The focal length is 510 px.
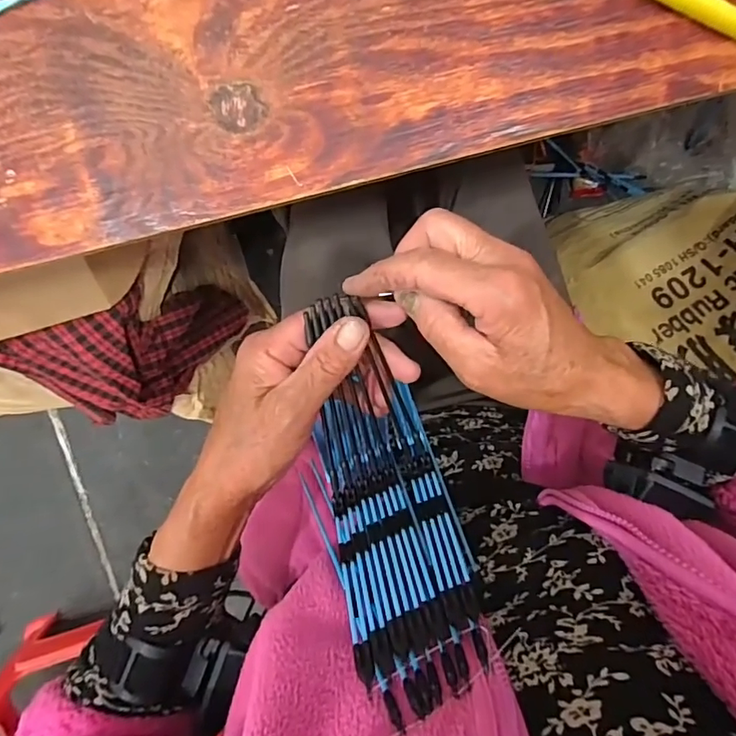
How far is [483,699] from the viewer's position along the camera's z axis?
20.0cm

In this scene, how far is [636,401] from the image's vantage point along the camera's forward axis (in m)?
0.263

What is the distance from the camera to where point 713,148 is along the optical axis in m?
0.946

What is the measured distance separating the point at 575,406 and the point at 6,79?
37.1cm

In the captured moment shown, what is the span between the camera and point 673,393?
0.259 metres

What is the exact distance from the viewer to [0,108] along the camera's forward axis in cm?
29.9

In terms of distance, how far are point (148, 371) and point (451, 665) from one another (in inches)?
25.01

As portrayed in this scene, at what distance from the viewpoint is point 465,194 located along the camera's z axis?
53.0 cm

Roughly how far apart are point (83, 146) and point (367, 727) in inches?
13.00

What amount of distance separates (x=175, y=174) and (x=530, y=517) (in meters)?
0.295

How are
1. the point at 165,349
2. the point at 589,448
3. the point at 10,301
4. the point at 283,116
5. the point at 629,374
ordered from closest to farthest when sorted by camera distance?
the point at 629,374 < the point at 283,116 < the point at 589,448 < the point at 10,301 < the point at 165,349

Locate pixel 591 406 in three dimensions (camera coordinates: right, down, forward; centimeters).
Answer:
(11.9, 1.9, 26.5)

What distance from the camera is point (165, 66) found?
290 mm

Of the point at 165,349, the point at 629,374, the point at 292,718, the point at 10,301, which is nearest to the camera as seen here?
the point at 292,718

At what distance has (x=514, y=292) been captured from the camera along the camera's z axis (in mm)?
239

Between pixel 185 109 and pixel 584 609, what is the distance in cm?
33.6

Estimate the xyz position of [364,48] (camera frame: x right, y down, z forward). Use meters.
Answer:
(-0.001, -0.186, 0.283)

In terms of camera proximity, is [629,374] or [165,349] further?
[165,349]

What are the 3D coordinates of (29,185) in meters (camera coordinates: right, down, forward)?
(-0.198, -0.109, 0.306)

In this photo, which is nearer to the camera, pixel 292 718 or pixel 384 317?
pixel 292 718

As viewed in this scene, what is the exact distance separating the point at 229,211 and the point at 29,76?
5.38 inches

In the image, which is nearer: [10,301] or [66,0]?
[66,0]

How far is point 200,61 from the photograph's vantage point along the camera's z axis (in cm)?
28.9
